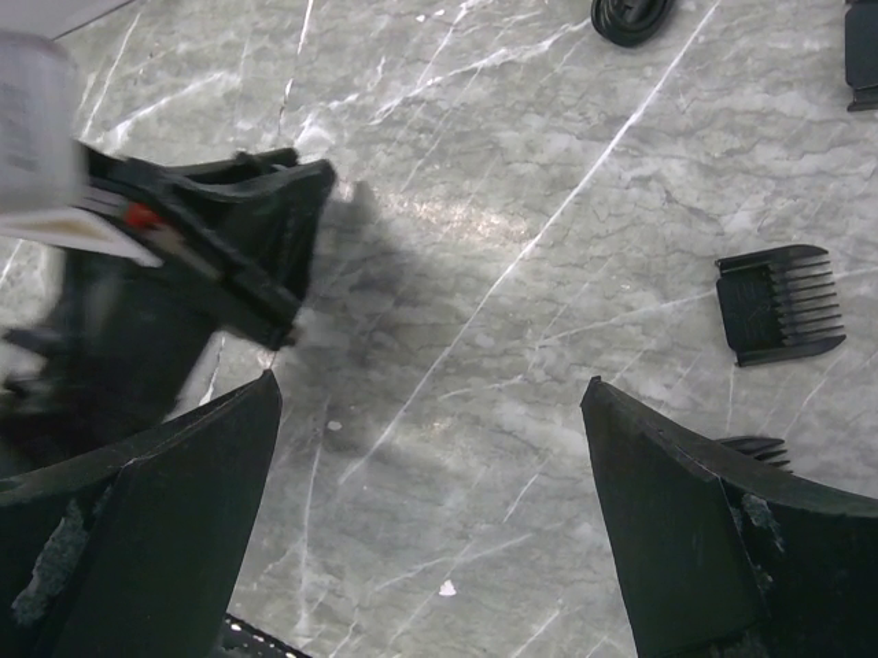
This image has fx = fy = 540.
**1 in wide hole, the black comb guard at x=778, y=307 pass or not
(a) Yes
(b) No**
b

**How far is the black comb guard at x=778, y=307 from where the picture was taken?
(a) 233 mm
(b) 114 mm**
a

